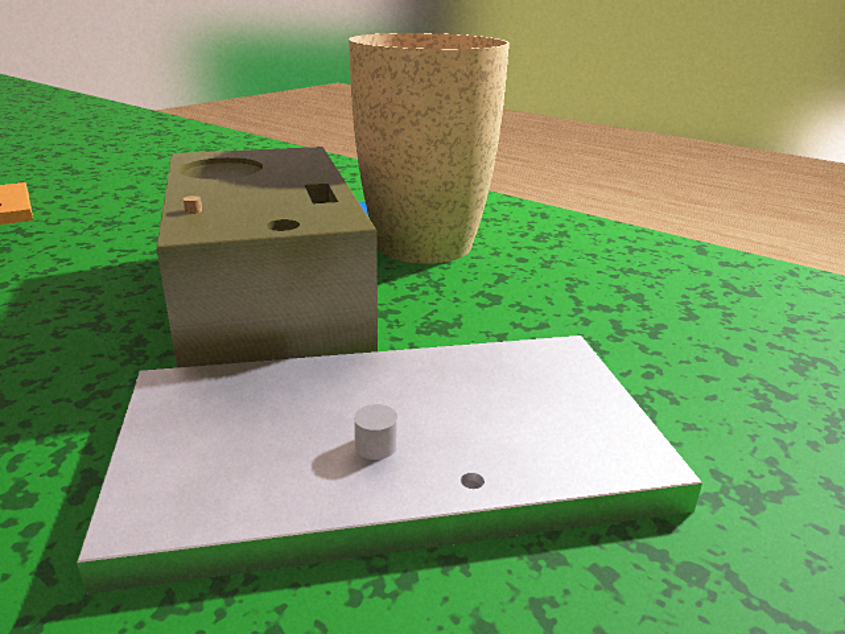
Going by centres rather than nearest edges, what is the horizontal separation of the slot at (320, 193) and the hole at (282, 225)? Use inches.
Roughly 2 inches
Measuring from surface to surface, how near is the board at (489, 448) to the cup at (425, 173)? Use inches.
Roughly 5 inches
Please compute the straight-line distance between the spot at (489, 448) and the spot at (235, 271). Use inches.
Roughly 5 inches
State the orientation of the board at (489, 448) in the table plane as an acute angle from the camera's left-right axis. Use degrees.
Roughly 11 deg
